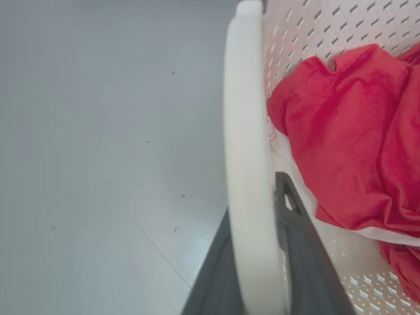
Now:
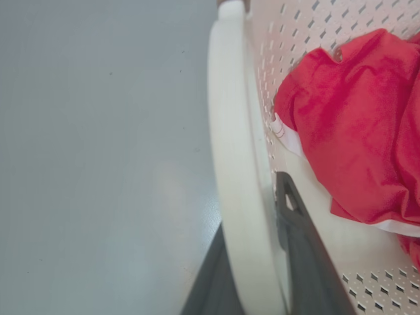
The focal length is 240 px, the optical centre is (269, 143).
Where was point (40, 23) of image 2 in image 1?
out of view
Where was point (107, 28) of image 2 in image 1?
[38, 132]
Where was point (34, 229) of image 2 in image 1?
out of view
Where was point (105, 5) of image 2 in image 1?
[38, 86]
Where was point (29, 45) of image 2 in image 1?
out of view
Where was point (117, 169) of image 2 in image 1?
out of view
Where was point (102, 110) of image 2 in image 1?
[23, 289]
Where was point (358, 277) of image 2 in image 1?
out of view
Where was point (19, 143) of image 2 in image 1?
out of view
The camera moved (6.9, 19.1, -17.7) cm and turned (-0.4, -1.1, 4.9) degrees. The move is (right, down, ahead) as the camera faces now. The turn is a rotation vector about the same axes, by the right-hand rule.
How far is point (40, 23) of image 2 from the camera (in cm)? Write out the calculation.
Same point in image 1: out of view, so can't triangulate
Depth: about 36.7 cm
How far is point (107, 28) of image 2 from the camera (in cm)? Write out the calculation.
Same point in image 1: (38, 132)
Lens distortion: too large to triangulate
Depth: about 37.7 cm
